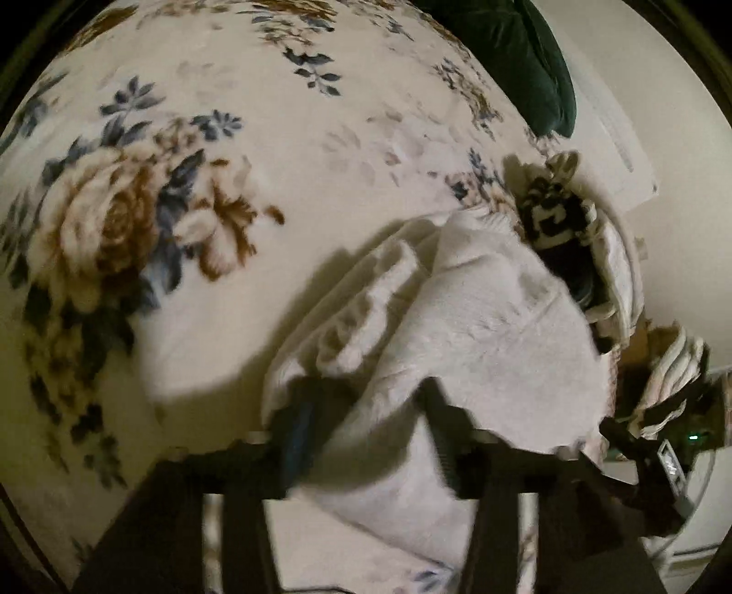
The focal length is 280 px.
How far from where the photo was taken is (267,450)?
0.220 ft

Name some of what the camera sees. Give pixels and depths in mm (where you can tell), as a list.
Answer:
- dark green cushion [526,60]
- floral blanket [229,192]: 147 mm
- white fluffy garment [481,329]: 126 mm

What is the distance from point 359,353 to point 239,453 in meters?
0.065

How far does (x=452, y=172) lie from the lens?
26.8 cm

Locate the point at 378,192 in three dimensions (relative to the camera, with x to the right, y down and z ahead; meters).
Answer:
(0.009, -0.092, 0.207)

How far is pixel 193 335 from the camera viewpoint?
122 mm

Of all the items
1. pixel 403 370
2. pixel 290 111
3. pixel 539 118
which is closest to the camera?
pixel 403 370

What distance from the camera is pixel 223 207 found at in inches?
5.64

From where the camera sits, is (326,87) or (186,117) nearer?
(186,117)

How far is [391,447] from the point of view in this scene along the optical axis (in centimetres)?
10.3

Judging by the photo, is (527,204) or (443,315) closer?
(443,315)

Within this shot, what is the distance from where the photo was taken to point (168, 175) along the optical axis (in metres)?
0.124

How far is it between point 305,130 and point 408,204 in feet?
0.345

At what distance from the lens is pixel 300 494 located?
0.131m

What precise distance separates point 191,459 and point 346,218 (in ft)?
0.554

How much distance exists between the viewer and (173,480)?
50mm

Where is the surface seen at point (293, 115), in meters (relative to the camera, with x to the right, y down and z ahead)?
(-0.059, -0.155, 0.180)

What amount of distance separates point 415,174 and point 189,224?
195mm
